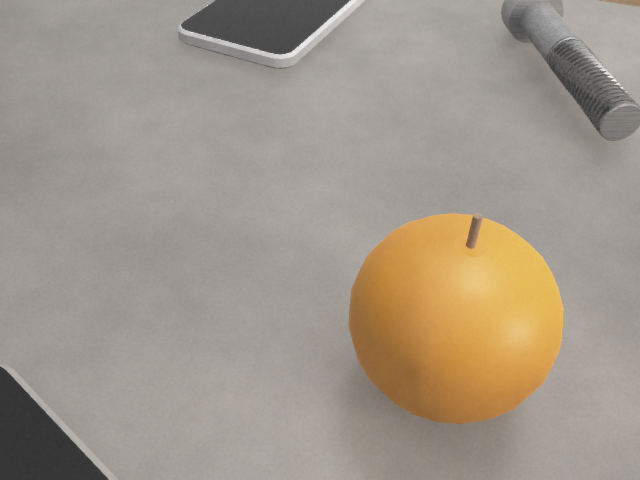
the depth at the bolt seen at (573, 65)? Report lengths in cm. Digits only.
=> 32.9
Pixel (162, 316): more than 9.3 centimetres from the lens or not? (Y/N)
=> Y
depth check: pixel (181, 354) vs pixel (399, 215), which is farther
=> pixel (399, 215)
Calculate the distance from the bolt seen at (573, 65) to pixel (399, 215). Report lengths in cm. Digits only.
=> 12.9
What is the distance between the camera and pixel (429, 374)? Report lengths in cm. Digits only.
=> 17.3
